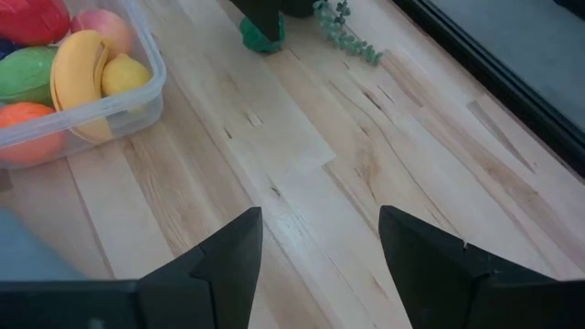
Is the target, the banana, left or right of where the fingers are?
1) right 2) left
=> 2
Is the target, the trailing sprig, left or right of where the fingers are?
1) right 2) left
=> 1
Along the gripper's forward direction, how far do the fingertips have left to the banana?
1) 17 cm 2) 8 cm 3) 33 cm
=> 1
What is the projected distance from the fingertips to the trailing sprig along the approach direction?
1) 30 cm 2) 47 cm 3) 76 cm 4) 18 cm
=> 1
